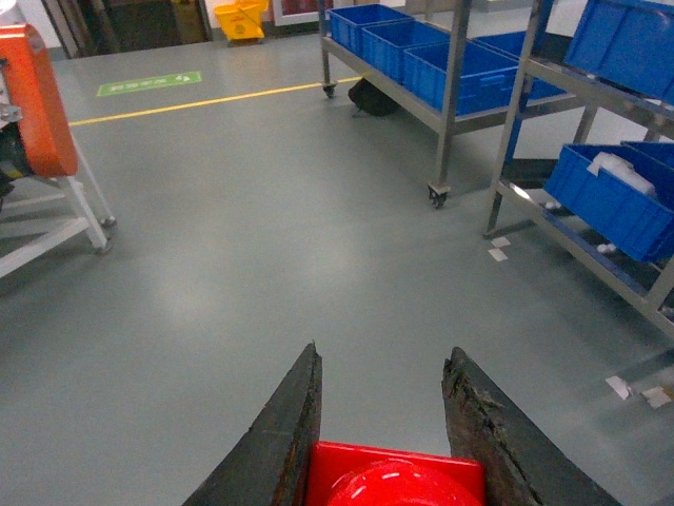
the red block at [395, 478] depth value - 0.07 meters
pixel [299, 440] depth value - 0.07 meters
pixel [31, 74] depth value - 1.23 meters
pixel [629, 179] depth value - 1.19 meters
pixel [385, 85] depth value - 2.02 meters
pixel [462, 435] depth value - 0.08 meters
